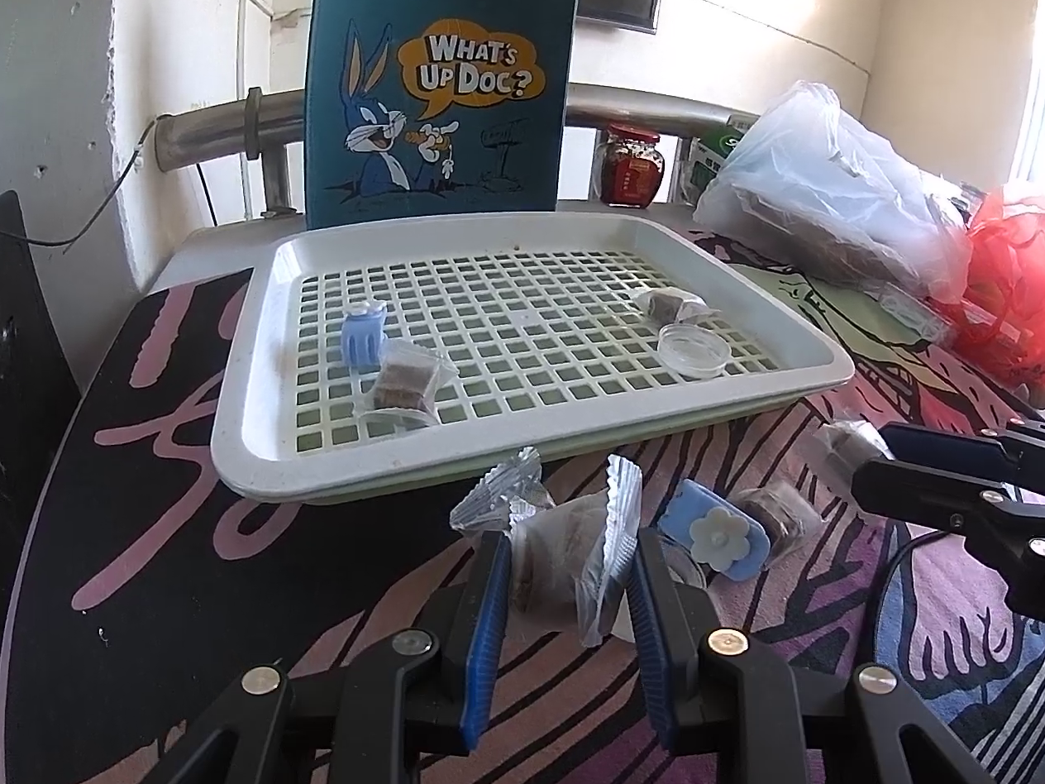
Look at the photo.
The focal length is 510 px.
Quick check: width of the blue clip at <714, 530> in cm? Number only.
2.4

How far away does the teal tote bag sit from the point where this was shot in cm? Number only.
38.0

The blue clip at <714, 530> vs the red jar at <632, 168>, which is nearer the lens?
blue clip

